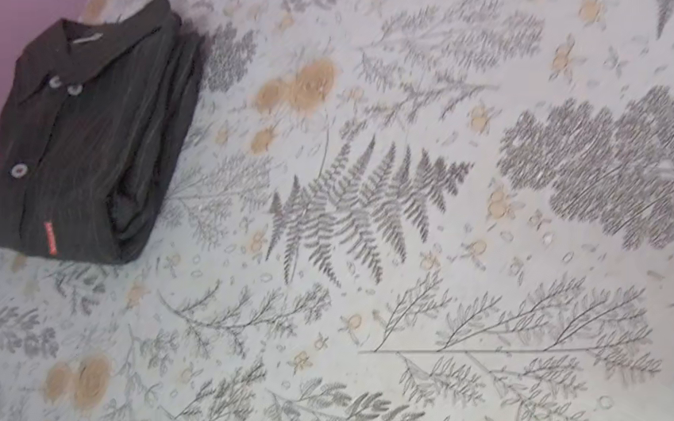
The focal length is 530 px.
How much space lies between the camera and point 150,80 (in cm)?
50.2

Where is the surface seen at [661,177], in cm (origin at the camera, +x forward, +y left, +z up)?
(25.0, -16.9, 1.7)

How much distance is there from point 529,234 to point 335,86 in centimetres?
20.0

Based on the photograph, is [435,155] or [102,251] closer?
[435,155]

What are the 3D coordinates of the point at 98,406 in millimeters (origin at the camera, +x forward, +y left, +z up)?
(439, 164, -135)

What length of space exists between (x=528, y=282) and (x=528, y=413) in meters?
0.065

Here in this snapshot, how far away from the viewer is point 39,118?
55.2 cm

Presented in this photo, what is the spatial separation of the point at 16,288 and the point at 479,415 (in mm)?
453

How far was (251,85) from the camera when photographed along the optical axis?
483 mm

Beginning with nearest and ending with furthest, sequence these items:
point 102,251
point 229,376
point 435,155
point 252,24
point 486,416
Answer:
point 486,416
point 435,155
point 229,376
point 102,251
point 252,24

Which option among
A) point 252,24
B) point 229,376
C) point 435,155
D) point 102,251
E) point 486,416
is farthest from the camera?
point 252,24

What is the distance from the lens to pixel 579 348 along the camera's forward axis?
0.800 feet

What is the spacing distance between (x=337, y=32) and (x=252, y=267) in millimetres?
184

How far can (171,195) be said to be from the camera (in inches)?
19.17

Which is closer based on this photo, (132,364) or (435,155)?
(435,155)

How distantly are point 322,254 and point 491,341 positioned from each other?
13.4 centimetres

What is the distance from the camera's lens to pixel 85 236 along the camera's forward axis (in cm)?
47.5

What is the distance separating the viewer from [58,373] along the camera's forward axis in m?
0.480

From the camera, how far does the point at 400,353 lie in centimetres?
30.5

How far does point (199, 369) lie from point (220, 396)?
1.11 inches

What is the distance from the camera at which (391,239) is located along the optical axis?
33.9 cm

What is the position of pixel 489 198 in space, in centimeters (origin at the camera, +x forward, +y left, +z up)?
(30.8, -9.0, 0.7)

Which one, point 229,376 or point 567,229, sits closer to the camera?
point 567,229
